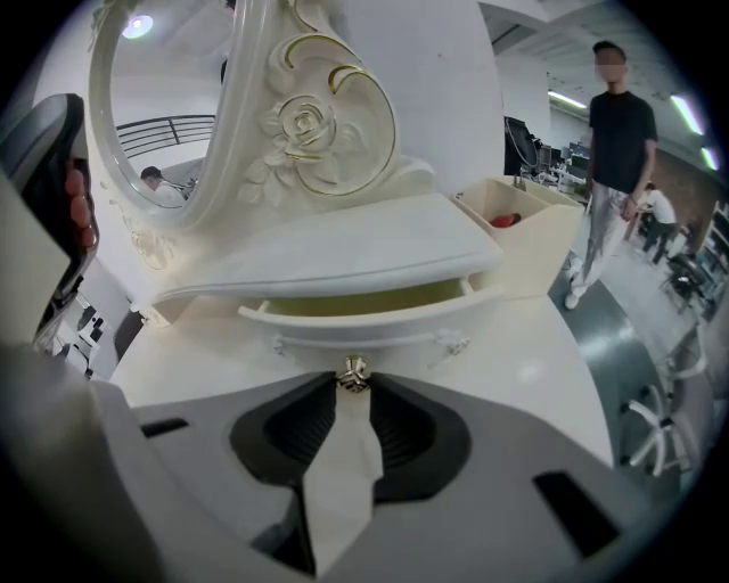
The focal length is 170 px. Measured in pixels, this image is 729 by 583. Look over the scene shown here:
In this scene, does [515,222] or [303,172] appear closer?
[515,222]

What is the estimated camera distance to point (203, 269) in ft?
0.605

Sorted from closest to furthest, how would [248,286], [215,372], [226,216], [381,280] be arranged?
[381,280], [248,286], [215,372], [226,216]

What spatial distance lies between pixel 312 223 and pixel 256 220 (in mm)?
107

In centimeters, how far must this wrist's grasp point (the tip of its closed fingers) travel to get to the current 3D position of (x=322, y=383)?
2.1

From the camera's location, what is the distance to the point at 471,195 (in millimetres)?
182

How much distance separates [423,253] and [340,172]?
142 mm

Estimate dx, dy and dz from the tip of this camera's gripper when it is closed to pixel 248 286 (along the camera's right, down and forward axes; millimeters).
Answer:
(-76, -55, 10)

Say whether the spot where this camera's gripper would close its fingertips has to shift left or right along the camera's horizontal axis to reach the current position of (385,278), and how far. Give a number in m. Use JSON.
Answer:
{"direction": "right", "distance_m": 0.020}

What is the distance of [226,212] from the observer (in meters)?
0.206

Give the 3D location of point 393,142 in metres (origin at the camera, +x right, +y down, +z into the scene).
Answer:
(0.034, -0.146, 0.139)

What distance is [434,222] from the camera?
0.117 m

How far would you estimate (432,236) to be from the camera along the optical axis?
103mm

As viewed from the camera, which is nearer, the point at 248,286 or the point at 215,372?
the point at 248,286

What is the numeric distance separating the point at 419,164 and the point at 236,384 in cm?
31.6

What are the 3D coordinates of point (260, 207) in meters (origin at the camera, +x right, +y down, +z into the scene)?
(-0.135, -0.111, 0.203)

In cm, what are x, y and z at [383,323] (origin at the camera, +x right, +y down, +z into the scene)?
(1.4, 2.0, 9.9)

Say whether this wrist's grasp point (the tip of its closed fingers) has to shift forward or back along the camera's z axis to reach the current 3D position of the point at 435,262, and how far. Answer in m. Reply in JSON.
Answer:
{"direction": "back", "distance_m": 0.021}

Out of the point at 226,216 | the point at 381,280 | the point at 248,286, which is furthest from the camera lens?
the point at 226,216

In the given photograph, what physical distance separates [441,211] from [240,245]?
24.4 cm

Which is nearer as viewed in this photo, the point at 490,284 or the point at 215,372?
the point at 490,284

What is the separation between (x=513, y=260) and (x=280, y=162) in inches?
10.06

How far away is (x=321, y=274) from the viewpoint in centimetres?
10.0

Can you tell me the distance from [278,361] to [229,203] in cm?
22.5

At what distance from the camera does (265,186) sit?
0.593ft

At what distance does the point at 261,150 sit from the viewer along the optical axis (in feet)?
0.496

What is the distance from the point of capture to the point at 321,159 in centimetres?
15.1
